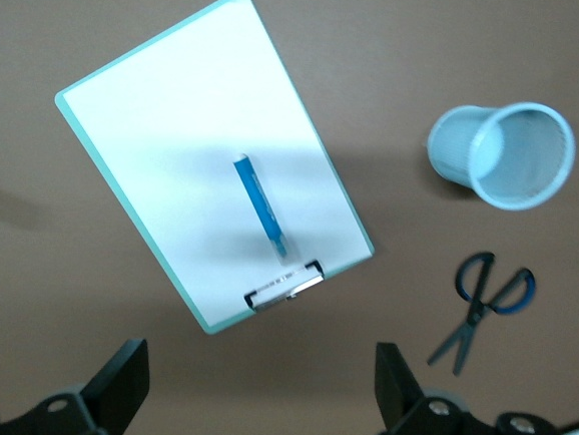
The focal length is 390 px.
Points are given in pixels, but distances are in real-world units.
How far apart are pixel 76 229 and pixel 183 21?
0.818 ft

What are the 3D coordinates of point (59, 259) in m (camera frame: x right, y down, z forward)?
(-0.260, 0.047, 0.436)

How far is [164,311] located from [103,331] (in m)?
0.079

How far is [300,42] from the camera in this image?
0.384m

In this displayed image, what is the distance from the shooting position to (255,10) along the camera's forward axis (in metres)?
0.374

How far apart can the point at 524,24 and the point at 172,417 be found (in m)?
0.604

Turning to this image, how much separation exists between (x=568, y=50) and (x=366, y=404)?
1.530 ft

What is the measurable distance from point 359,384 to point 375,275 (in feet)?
0.490

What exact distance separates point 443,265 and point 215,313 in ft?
0.892

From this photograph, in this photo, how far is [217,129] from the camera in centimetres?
40.3

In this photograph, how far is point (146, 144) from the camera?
405mm

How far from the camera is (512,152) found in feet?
1.288

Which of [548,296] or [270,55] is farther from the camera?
[548,296]

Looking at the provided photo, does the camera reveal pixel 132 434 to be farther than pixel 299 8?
Yes

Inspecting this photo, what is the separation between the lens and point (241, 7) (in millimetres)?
373

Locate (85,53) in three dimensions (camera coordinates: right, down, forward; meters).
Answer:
(-0.203, -0.163, 0.381)

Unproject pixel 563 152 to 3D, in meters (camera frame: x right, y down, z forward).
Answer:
(0.234, -0.055, 0.326)

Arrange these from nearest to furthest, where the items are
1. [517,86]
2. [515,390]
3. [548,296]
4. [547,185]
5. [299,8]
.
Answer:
1. [547,185]
2. [299,8]
3. [517,86]
4. [548,296]
5. [515,390]

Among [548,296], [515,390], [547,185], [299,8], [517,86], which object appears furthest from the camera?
[515,390]

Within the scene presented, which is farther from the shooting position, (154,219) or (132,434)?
(132,434)

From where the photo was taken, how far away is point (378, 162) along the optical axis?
0.418m

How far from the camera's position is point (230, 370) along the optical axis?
48.0cm

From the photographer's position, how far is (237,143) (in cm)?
40.7
